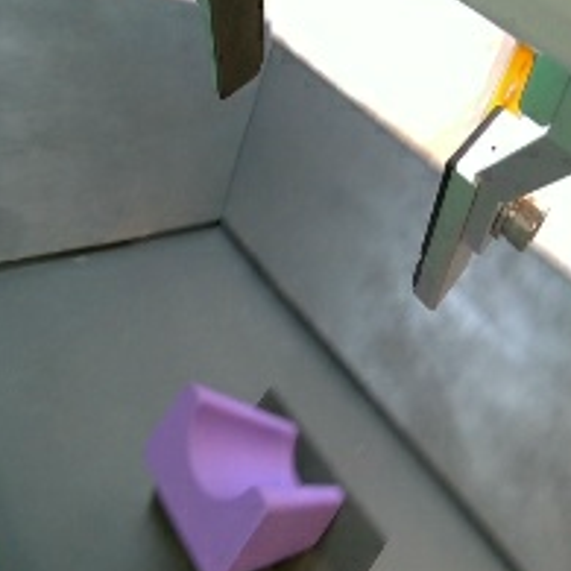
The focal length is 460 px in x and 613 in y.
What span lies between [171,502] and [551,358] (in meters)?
0.374

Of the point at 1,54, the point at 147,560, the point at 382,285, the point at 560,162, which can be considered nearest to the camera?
the point at 560,162

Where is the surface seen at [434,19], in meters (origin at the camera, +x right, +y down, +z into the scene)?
(0.193, -0.259, 0.574)

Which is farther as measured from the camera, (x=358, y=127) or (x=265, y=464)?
(x=358, y=127)

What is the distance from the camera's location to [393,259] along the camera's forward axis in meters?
0.492

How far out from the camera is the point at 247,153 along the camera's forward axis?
581 millimetres

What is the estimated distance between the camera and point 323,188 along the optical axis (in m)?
0.538

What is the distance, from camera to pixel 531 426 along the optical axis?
0.413 meters

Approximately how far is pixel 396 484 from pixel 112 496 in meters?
0.233

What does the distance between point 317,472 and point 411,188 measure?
281mm

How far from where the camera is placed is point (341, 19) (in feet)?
2.126

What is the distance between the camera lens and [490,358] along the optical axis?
439mm

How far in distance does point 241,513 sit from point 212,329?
0.258 m

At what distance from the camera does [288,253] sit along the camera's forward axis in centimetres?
52.4

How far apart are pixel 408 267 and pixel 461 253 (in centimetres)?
38.3

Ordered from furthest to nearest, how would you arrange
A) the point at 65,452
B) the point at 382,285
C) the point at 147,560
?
the point at 382,285, the point at 65,452, the point at 147,560

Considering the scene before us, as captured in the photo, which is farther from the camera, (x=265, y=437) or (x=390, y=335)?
(x=390, y=335)

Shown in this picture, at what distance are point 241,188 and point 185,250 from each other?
0.101 metres

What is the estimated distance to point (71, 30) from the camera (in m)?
0.436

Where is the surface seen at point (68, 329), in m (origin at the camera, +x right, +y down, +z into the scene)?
(-0.178, 0.027, 0.380)

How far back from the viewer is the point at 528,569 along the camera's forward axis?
1.254 ft

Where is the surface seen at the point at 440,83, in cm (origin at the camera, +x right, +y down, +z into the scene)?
(20.0, -19.5, 57.5)

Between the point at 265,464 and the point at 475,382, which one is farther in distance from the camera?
the point at 475,382
